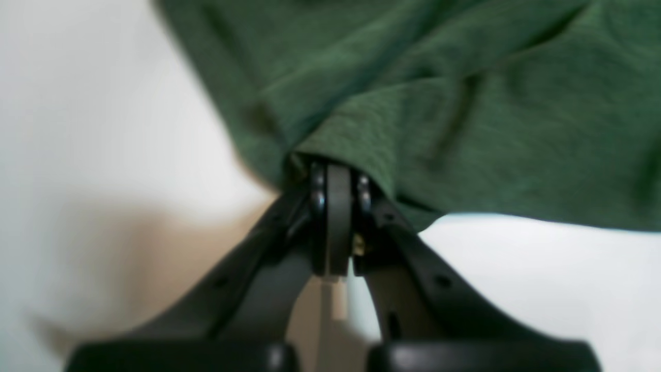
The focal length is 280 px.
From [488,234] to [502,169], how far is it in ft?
0.11

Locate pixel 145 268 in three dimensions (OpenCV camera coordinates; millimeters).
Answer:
(-84, 35, 124)

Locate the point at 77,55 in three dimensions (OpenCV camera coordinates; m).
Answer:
(-0.130, -0.067, 0.139)

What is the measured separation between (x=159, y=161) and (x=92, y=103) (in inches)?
1.94

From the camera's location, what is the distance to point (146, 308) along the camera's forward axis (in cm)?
12.3

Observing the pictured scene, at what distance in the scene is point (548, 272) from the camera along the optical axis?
5.27 inches

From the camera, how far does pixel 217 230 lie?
0.12 m

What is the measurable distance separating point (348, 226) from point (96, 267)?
121 millimetres

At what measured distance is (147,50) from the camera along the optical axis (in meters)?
0.13

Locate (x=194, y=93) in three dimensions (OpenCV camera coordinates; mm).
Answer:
(-65, -44, 128)

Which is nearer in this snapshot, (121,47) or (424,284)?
(424,284)

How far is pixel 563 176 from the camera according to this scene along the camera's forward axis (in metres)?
0.12

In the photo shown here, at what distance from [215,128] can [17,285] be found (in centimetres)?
12.9

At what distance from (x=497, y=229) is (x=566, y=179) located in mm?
37

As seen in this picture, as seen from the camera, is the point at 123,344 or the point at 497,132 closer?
the point at 123,344

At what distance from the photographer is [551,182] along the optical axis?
12.5 cm

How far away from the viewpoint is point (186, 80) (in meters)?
0.13

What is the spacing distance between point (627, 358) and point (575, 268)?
0.149 ft

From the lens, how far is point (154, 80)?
0.13 meters

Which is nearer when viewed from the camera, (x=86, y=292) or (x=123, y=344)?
(x=123, y=344)

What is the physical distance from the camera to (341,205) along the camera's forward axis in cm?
9.5
